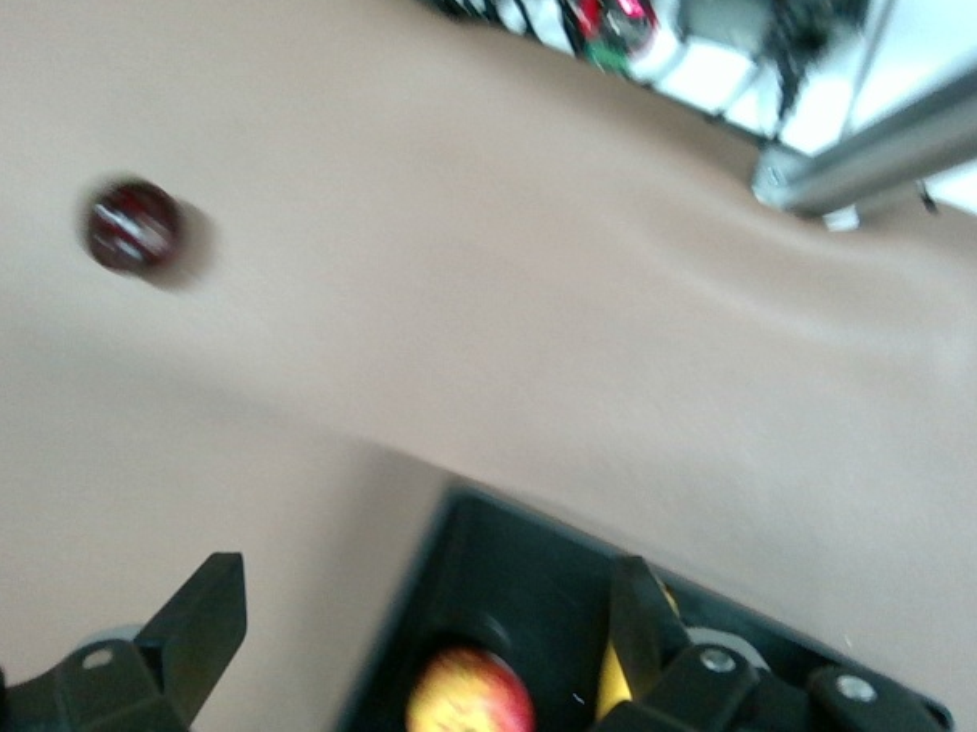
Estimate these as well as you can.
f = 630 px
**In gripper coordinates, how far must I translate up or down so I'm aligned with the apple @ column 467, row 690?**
155 mm down.

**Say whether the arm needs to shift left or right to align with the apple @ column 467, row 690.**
Right.

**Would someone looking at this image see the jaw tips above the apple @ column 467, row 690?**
Yes.

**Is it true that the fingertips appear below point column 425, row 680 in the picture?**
No.

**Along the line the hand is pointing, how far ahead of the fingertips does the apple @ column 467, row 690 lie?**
190 mm.

